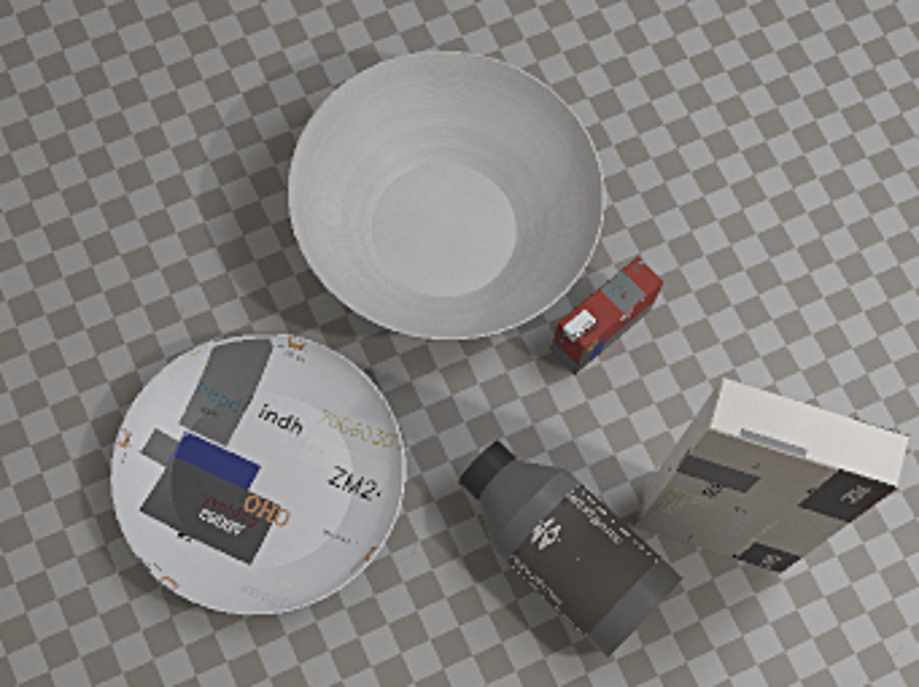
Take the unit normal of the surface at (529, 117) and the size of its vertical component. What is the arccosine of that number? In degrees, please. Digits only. 50
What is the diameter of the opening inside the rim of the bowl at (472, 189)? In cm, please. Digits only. 16.3
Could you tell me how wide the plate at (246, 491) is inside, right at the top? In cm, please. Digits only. 14.8
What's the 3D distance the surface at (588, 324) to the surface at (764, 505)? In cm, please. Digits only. 14.4
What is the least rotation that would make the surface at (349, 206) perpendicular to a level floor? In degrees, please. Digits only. 48
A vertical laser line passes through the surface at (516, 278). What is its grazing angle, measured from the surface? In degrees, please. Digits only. 50
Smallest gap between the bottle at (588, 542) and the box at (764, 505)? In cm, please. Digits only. 1.2
